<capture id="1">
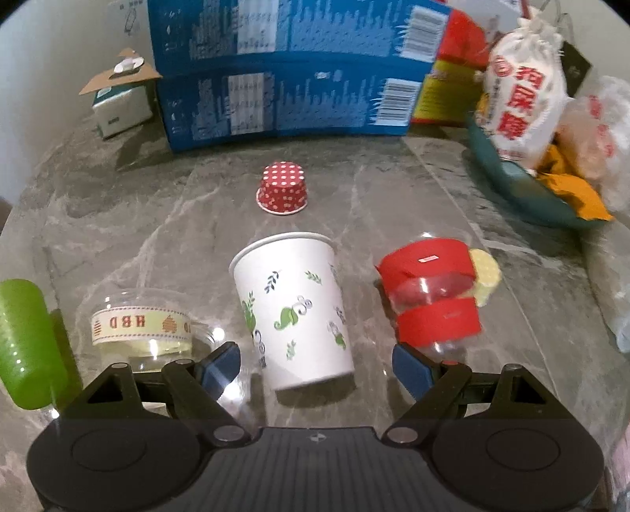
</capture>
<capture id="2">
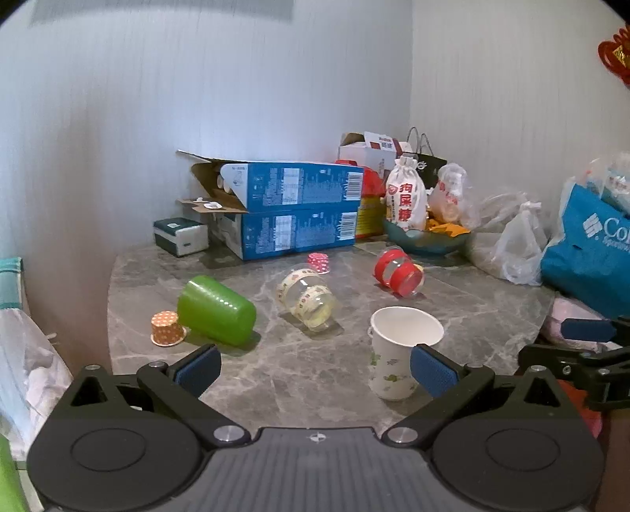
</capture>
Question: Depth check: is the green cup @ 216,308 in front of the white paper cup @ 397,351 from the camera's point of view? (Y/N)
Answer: N

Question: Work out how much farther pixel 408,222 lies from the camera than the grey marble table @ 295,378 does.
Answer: 35.6 centimeters

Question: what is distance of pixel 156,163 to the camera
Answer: 62.3 centimeters

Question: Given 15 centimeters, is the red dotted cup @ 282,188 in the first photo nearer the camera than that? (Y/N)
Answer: N

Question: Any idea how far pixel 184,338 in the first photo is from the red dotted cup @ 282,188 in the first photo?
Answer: 14.8 centimeters

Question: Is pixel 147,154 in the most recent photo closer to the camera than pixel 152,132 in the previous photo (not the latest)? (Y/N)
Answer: N

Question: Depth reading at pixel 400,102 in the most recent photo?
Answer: 103.3 centimeters

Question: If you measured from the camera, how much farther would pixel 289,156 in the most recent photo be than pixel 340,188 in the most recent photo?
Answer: 17.6 centimeters

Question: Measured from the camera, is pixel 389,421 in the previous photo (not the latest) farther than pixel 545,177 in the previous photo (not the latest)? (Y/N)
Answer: N

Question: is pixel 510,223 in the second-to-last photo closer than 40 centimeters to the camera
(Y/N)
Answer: Y

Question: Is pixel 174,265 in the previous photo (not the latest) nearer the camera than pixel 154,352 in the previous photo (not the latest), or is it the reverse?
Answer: pixel 154,352 in the previous photo (not the latest)

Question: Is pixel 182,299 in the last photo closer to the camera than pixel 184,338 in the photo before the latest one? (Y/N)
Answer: N

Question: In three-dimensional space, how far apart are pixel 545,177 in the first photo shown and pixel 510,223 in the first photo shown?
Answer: 8.1 centimeters

